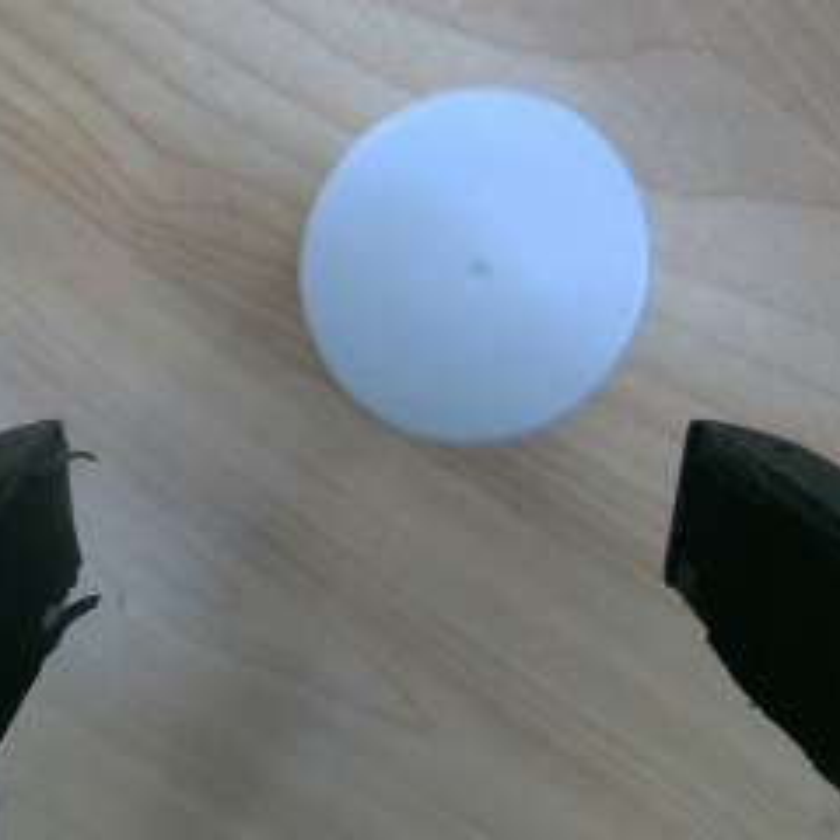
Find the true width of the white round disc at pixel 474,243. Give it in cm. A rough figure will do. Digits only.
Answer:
4
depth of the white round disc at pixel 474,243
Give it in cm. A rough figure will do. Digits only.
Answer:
9
